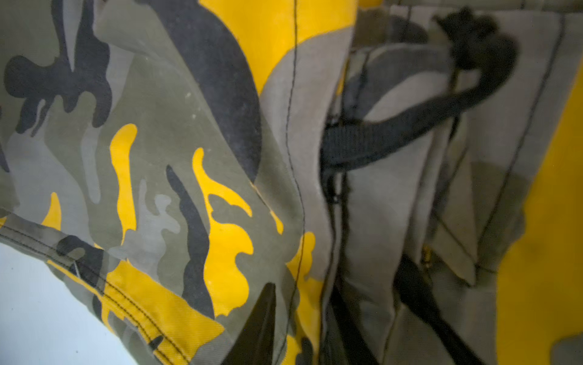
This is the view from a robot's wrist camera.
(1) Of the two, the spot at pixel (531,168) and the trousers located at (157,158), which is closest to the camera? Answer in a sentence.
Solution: Out of the spot at pixel (531,168) and the trousers located at (157,158), closest to the camera is the spot at pixel (531,168).
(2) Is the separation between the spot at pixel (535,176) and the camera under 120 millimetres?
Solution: Yes
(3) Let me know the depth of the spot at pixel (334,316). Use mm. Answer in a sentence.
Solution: The distance between the lens and the spot at pixel (334,316) is 74 millimetres.
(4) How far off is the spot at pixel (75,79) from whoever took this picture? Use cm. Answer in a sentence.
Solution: The camera sees the spot at pixel (75,79) at a depth of 13.5 centimetres.
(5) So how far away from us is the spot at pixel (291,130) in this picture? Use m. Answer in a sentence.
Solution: Seen from the camera, the spot at pixel (291,130) lies at a depth of 0.076 metres.
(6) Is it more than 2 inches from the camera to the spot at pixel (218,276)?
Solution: Yes
